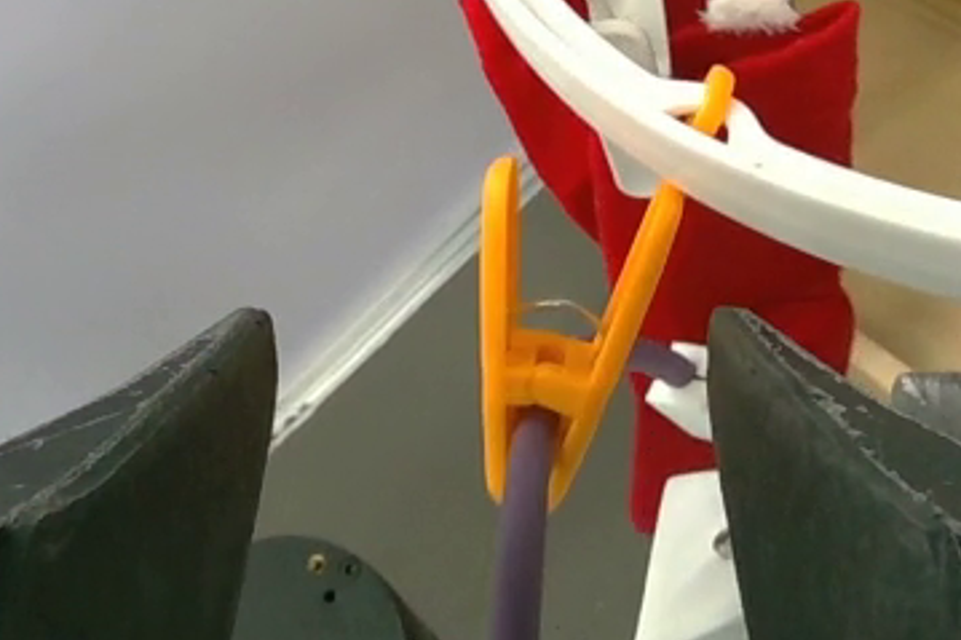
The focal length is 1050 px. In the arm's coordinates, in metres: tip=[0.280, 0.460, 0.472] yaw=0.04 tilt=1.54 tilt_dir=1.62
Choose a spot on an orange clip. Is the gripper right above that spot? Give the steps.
Orange clip: at (531, 368)
Spot straight below the gripper: (545, 399)
Offset right in the picture ≈ -0.002 m
Offset up in the picture ≈ 0.005 m
Picture right, in the arm's axes = (cos(yaw), sin(yaw)) = (cos(0.04), sin(0.04)) = (0.999, 0.040)
Picture up, in the arm's axes = (-sin(yaw), cos(yaw)) = (-0.040, 0.999)
Move = offset right * picture right + offset up * picture up = -0.002 * (0.999, 0.040) + 0.005 * (-0.040, 0.999) = (-0.002, 0.005) m
New position = tip + move = (0.280, 0.460) + (-0.002, 0.005) = (0.278, 0.465) m
Length of the move = sqrt((-0.002)^2 + 0.005^2) = 0.005 m
Lined up (within 0.02 m)? 0.005 < 0.02, so yes
